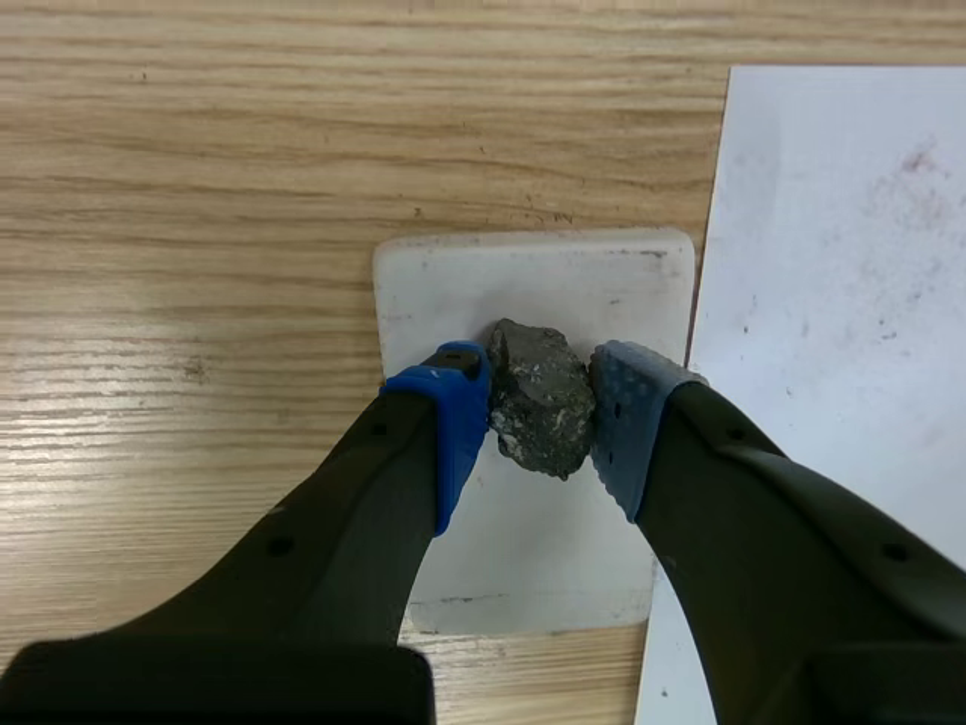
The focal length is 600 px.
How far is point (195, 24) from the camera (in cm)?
10.4
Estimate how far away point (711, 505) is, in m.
0.099
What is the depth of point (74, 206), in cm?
11.4
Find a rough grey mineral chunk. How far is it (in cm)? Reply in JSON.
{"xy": [539, 394], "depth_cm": 12.8}
